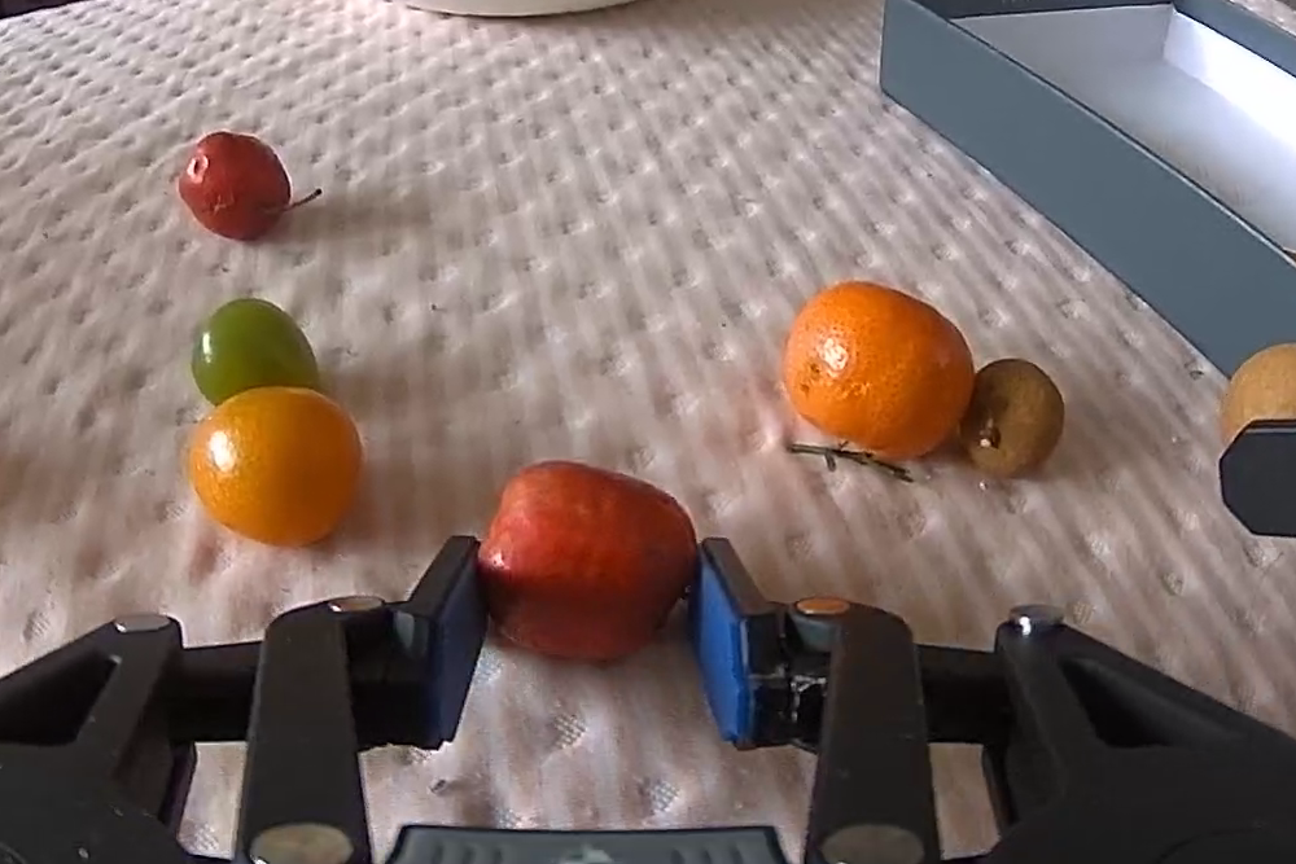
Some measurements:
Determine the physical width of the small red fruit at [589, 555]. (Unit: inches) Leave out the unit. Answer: 1.2
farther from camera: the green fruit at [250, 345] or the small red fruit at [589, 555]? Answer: green fruit
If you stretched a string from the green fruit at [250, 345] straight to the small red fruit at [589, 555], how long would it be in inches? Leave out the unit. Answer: 3.9
